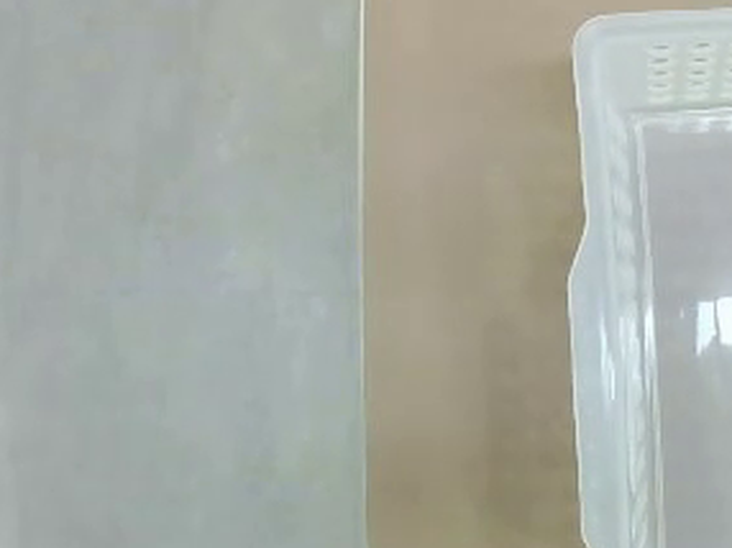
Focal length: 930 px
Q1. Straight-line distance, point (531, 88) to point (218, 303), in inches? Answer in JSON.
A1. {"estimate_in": 38.8}

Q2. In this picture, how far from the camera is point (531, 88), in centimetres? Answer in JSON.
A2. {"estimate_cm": 31.5}

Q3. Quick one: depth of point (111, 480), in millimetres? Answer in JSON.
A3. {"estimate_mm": 1314}

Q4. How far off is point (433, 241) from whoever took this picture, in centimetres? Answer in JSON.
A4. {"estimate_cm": 32.5}

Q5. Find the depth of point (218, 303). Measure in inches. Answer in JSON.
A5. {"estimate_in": 49.6}

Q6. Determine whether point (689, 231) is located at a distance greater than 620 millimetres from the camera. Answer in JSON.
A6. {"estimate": false}

